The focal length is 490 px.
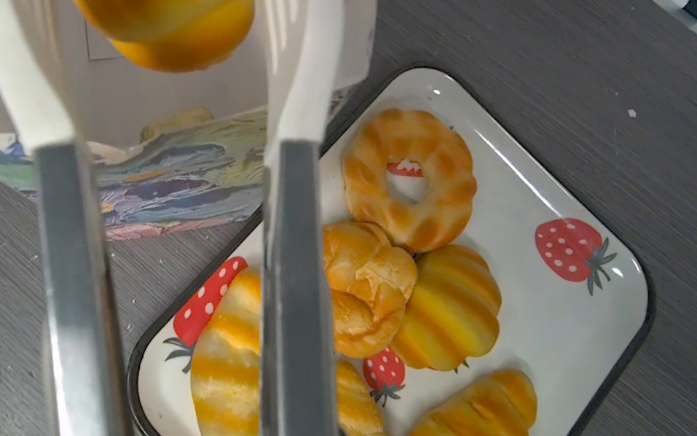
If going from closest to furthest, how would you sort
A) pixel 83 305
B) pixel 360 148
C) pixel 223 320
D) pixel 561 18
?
pixel 83 305 < pixel 223 320 < pixel 360 148 < pixel 561 18

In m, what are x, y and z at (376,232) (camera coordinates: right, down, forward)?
(0.016, 0.009, 0.381)

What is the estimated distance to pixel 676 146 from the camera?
1.668ft

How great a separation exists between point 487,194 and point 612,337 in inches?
5.33

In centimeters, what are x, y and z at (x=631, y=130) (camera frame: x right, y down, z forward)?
(23.3, -7.5, 49.7)

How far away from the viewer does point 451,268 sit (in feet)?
1.303

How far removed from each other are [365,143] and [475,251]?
0.401 ft

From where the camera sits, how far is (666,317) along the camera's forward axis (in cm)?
48.3

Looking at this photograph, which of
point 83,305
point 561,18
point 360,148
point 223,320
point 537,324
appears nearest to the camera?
point 83,305

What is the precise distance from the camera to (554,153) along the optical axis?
472 mm

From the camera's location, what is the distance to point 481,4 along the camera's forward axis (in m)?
0.467

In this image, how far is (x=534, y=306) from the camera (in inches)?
17.62

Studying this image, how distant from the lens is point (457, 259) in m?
0.403

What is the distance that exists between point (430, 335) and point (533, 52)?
25.5 centimetres

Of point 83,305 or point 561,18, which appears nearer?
point 83,305

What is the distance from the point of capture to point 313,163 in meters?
0.070

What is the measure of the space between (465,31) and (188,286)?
12.38 inches

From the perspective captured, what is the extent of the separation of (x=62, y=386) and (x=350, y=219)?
1.141 ft

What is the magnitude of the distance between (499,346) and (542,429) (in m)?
0.059

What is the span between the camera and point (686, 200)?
504mm

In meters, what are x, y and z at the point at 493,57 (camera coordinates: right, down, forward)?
(0.120, -0.133, 0.465)

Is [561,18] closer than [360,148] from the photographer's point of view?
No

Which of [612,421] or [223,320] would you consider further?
[612,421]
